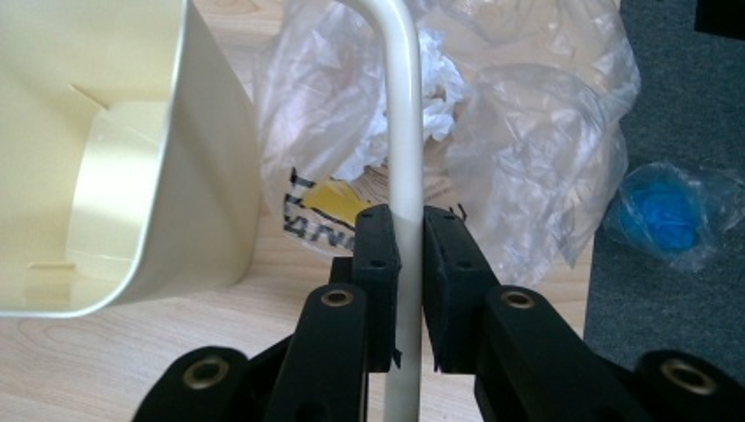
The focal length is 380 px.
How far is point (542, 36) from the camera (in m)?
0.205
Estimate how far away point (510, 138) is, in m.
0.187
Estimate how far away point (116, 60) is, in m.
0.251
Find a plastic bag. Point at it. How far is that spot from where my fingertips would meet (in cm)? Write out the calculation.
Where the fingertips would meet: at (402, 233), depth: about 11.2 cm
Plastic bag: at (675, 206), depth: about 74.7 cm
Forward = object depth - fingertip depth = 74.7 - 11.2 = 63.5 cm
Right of the fingertips: about 59.0 cm
Down from the fingertips: about -1.5 cm
Straight-line distance = sqrt(forward^2 + right^2 + down^2) = sqrt(63.5^2 + 59.0^2 + (-1.5)^2) = 86.7 cm
